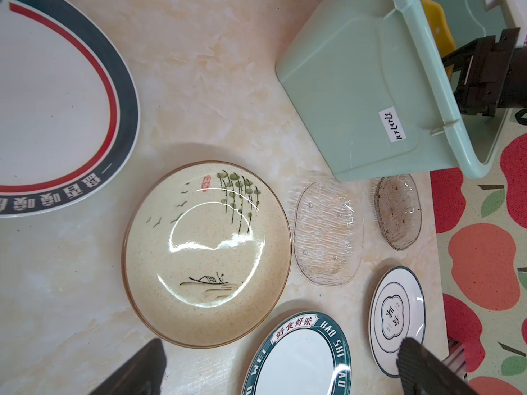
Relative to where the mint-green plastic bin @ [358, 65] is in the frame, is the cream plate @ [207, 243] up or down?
Down
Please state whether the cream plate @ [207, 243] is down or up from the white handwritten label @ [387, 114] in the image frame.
Down
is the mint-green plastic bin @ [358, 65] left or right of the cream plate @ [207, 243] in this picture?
Right
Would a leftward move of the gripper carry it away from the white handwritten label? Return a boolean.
True
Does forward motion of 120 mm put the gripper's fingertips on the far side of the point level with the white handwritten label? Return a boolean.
False
